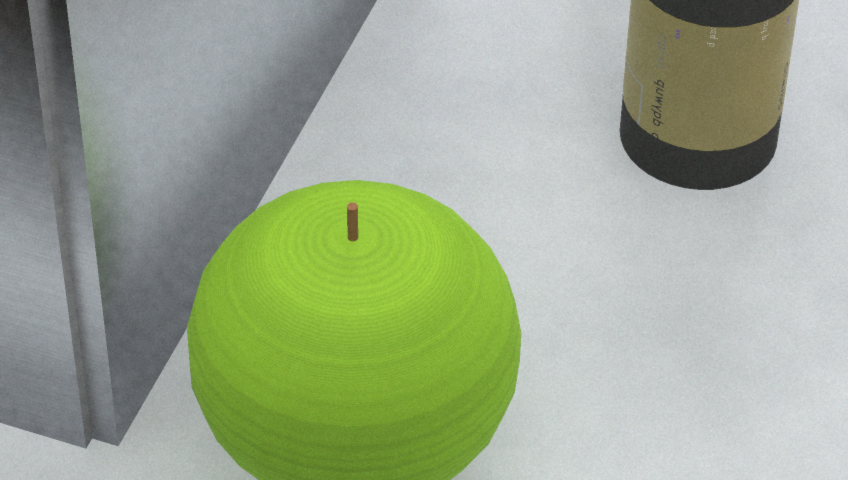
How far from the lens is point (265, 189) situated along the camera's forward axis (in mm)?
710

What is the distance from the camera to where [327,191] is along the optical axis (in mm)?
613

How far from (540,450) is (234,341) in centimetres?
9.5

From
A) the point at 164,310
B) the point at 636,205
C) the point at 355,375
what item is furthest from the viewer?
the point at 636,205

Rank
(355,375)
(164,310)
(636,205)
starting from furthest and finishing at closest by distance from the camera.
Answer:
(636,205) > (164,310) > (355,375)

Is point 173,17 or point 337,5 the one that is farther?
point 337,5

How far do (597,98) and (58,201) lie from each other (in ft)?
0.663

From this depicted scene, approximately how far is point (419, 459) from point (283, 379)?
3.7 centimetres

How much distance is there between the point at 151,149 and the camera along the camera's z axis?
615 millimetres

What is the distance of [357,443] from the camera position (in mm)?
590

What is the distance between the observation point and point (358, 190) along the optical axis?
61.2cm

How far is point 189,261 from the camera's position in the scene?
0.664 metres

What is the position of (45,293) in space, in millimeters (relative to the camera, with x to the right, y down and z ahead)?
(-88, 13, 609)

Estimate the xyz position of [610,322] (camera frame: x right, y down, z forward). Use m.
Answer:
(0.049, 0.021, 0.679)

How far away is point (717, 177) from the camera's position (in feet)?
2.328

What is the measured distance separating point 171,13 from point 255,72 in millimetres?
73

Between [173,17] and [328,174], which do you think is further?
[328,174]

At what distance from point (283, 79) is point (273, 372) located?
133 mm

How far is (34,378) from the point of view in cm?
63.5

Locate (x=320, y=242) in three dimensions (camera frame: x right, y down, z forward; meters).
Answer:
(-0.024, 0.001, 0.596)

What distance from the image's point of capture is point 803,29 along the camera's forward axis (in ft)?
2.490

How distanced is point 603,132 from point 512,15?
0.180 feet
